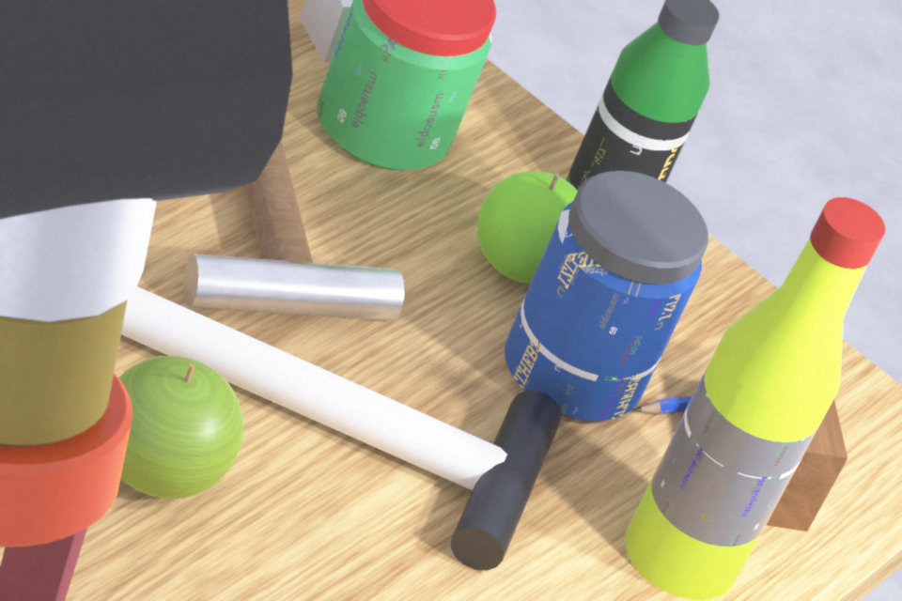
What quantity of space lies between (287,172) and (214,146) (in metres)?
0.773

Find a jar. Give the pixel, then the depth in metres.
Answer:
[607,295], 1.580 metres

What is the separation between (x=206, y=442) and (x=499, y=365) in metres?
0.228

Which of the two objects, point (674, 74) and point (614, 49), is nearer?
point (674, 74)

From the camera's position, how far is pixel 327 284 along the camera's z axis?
5.327 feet

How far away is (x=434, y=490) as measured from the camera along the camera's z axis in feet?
5.164

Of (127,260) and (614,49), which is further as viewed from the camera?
(614,49)

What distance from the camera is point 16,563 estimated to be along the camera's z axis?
3.502ft

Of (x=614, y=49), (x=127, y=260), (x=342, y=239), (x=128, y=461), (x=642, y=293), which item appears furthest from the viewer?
(x=614, y=49)

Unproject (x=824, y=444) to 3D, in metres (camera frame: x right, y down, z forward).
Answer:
(0.188, 0.072, 1.600)

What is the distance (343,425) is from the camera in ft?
5.151

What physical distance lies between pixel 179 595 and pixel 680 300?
0.992ft

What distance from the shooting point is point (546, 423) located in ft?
5.239

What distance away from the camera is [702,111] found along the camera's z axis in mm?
2995

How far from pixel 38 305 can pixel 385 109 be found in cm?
79.8

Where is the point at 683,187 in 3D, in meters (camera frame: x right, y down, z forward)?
(0.212, -0.103, 2.901)

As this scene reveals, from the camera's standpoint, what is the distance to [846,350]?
5.742 ft

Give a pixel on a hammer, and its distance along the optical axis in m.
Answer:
[374, 420], 1.566 m

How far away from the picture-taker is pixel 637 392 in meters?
1.639
